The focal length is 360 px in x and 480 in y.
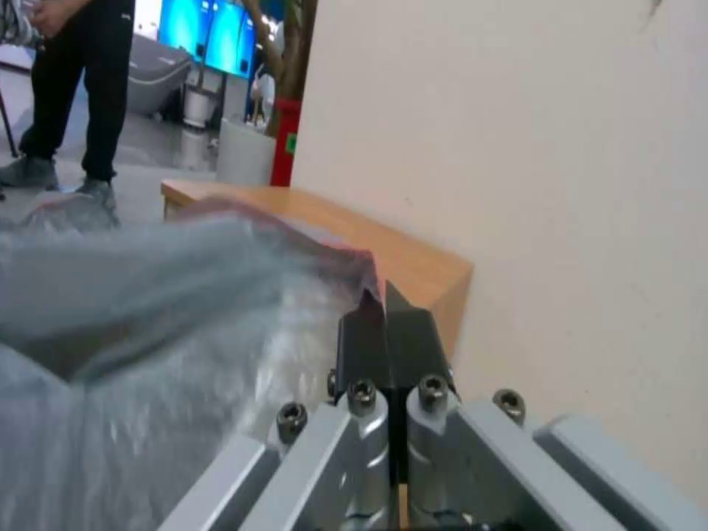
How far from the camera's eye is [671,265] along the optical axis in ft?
1.795

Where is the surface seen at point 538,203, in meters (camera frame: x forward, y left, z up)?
(0.615, -0.320, 0.082)

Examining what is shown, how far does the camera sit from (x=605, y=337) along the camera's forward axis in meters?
0.596

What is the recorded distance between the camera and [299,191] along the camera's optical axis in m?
0.768

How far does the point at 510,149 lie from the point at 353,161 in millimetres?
304

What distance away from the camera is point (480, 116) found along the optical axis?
2.096ft

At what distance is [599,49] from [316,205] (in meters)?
0.509

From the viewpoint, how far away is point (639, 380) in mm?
583

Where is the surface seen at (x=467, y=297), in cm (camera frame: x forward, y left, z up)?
(68.5, -21.9, -4.4)

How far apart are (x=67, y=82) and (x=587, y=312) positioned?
2.096 metres

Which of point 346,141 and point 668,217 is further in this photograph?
point 346,141

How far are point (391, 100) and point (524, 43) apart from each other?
241 millimetres

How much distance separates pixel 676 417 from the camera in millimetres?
568

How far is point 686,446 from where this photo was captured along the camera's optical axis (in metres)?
0.567

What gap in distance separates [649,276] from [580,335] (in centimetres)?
12.2

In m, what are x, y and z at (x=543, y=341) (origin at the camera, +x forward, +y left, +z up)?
(0.638, -0.340, -0.100)

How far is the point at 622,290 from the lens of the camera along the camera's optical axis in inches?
22.76

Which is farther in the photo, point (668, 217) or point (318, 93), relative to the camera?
point (318, 93)

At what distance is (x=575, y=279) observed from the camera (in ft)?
1.984

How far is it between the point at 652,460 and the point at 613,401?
9.0 cm
